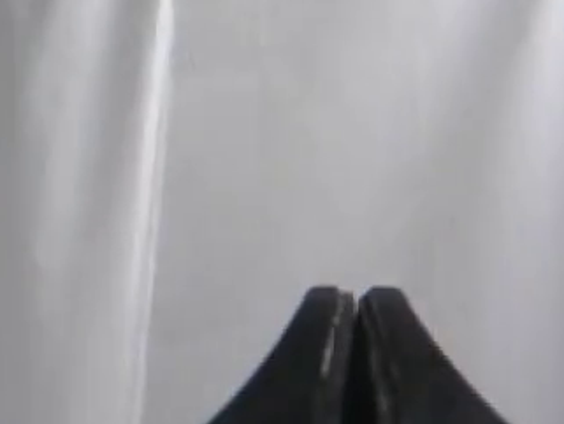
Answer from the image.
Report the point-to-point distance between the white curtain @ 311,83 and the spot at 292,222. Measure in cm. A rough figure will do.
12 centimeters
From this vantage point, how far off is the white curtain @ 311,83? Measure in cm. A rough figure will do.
76 centimeters
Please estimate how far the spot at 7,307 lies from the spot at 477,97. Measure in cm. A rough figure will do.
45 centimeters
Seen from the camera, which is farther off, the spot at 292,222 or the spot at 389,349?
the spot at 292,222
